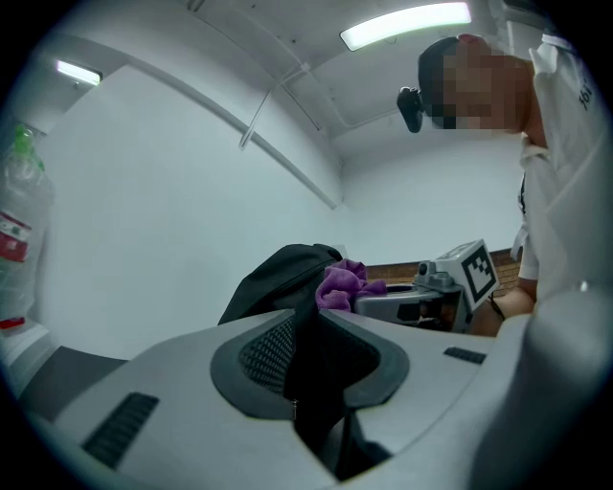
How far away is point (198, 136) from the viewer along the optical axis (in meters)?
0.580

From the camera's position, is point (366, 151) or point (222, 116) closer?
point (222, 116)

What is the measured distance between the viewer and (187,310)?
19.07 inches

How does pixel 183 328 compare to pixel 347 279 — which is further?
pixel 183 328

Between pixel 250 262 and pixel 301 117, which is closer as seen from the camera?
pixel 250 262

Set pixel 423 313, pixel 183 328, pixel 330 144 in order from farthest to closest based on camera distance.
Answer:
pixel 330 144, pixel 183 328, pixel 423 313

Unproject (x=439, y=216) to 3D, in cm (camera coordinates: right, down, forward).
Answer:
(135.0, -23.6, 115.6)

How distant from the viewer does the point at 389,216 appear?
1489 mm

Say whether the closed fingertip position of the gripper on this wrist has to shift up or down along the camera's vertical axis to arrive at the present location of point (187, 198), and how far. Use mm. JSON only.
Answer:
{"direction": "up", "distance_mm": 245}

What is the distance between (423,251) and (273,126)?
1.795 metres

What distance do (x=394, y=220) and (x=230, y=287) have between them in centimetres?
162.9

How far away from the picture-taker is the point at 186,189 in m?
0.541

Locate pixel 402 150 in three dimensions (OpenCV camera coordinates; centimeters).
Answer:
(128.0, -118.9, 153.1)

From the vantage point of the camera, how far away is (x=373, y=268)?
1591mm

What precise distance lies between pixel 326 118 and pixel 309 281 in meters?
2.300

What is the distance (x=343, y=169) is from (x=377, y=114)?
3.039ft

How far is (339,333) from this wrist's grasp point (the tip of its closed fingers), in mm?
34

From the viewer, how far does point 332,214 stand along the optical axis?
172.4 cm

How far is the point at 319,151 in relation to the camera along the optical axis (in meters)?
1.586

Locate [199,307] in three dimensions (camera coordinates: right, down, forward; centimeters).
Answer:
(-48.3, 30.8, 53.1)

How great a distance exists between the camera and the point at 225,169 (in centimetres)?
71.6

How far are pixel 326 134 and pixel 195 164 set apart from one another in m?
1.798

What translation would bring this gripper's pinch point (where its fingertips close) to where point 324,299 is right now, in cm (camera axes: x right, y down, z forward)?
(1.1, 1.0, 3.7)

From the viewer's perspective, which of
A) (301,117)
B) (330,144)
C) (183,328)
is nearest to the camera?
(183,328)

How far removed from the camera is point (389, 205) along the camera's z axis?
151.7 centimetres

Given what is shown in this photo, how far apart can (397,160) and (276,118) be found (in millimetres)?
1538

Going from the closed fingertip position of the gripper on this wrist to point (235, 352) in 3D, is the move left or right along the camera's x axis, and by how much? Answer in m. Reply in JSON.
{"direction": "left", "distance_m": 0.038}
